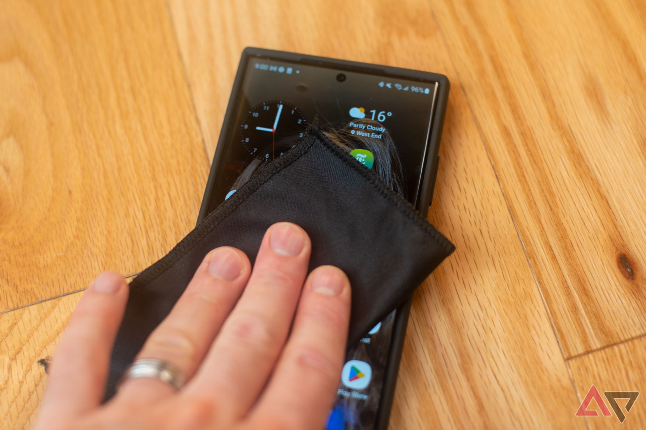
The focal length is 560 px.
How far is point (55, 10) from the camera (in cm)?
24.9
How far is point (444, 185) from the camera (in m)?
0.215
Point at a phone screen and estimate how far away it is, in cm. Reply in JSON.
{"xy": [358, 131], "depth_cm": 21.8}
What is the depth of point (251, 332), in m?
0.163
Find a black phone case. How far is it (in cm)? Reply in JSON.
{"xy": [420, 199], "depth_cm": 20.6}
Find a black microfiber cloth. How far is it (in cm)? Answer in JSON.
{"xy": [329, 223], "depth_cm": 18.4}
